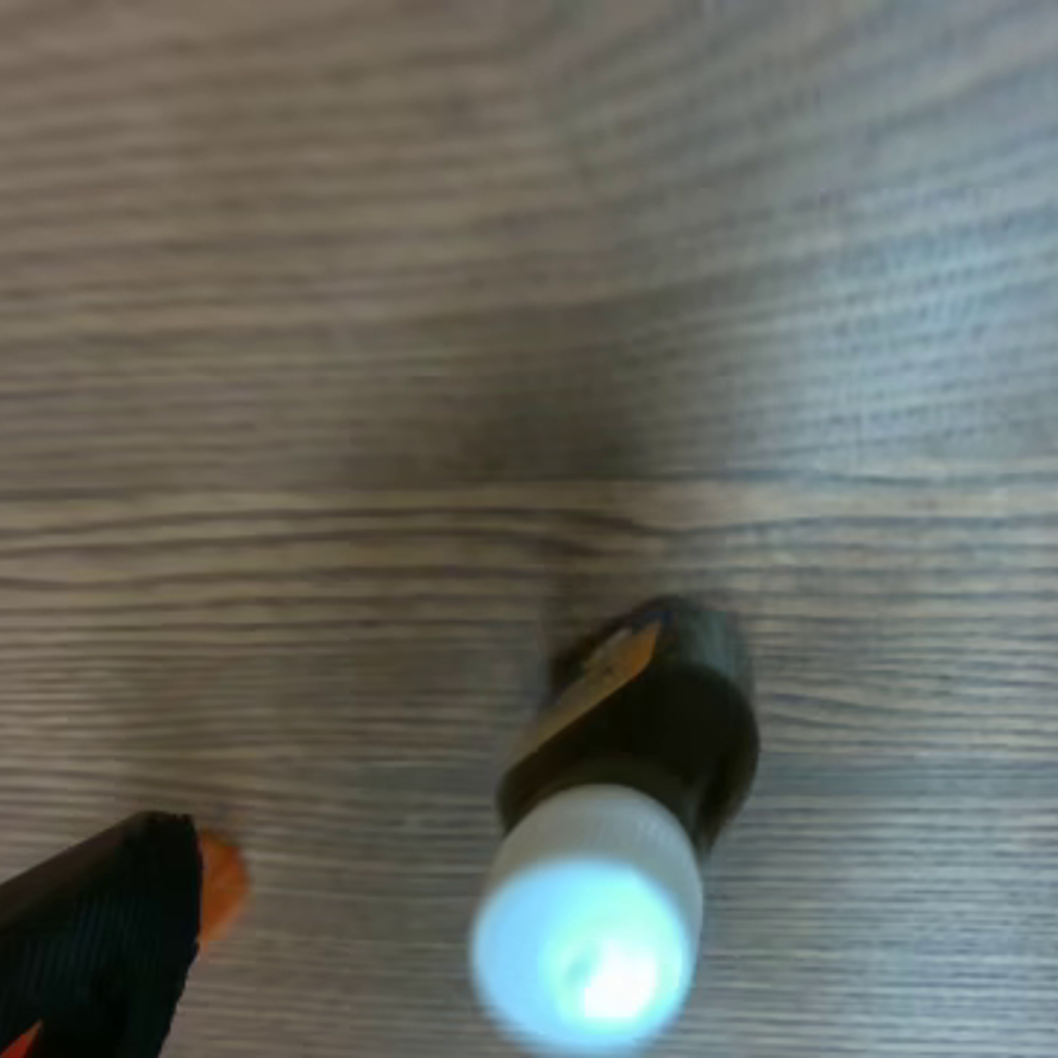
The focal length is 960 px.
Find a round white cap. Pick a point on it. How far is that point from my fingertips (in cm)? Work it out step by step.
Where the fingertips would meet: pixel (624, 869), depth: about 9.5 cm
Round white cap: pixel (589, 915), depth: about 11.8 cm
Forward = object depth - fingertip depth = 11.8 - 9.5 = 2.3 cm
Right of the fingertips: about -0.5 cm
Down from the fingertips: about 1.4 cm
Straight-line distance = sqrt(forward^2 + right^2 + down^2) = sqrt(2.3^2 + (-0.5)^2 + 1.4^2) = 2.7 cm
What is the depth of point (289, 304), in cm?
22.4
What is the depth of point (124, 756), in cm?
24.7
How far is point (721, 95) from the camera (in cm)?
20.7
